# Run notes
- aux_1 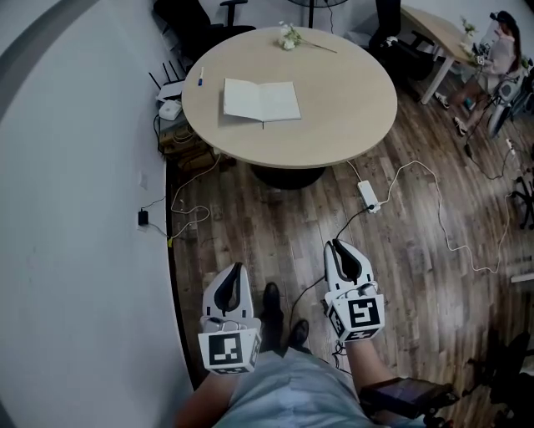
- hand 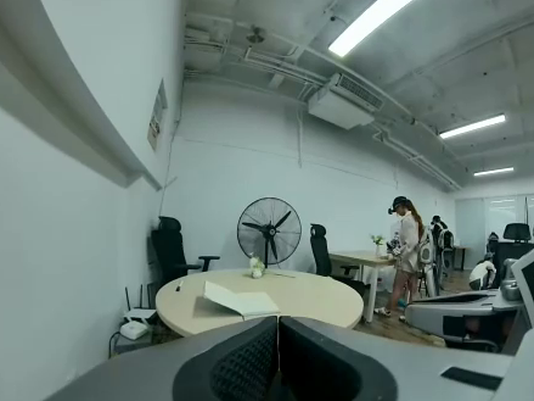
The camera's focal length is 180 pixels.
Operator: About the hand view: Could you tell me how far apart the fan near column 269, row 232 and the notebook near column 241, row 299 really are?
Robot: 4.6 ft
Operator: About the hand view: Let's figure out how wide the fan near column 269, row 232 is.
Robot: 2.7 ft
